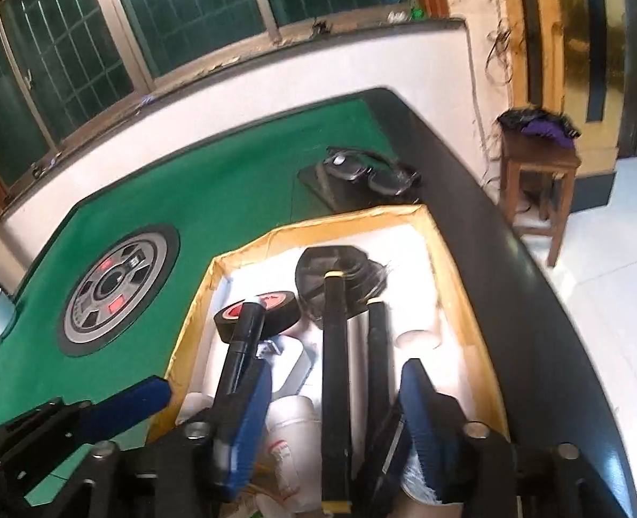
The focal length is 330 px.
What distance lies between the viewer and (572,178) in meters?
0.81

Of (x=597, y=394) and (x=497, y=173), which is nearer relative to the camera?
(x=597, y=394)

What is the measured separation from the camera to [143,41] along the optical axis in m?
1.09

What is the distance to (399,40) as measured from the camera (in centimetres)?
109.2

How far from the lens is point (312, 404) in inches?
6.87

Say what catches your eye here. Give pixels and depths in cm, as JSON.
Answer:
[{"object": "white bottle", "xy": [290, 450], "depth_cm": 14.4}]

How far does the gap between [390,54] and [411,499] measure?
4.622ft

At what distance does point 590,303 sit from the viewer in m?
0.90

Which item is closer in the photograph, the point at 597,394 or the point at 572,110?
the point at 597,394

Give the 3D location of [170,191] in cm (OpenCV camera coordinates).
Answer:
(-26.7, -12.6, 54.4)

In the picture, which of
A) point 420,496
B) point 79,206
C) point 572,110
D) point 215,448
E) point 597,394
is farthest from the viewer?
point 572,110

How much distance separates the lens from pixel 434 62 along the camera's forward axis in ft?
3.78

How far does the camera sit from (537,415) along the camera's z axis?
0.15 metres

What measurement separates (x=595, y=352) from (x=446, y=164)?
3.147ft

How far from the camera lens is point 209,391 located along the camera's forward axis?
0.22m

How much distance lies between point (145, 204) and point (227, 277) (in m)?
0.37

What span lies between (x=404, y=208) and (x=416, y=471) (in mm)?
186

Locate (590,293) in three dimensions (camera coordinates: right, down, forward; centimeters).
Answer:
(102.8, 10.6, 92.5)
